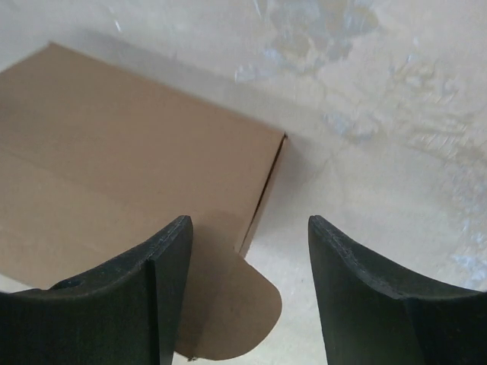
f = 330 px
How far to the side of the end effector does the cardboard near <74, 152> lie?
92 millimeters left
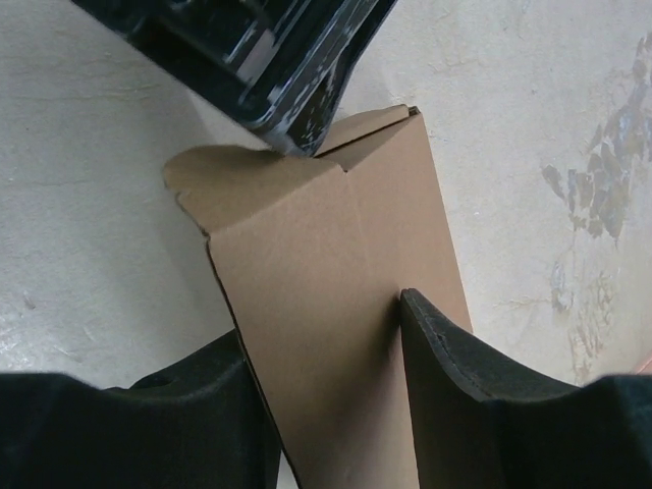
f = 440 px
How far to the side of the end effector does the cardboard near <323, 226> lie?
5 millimeters left
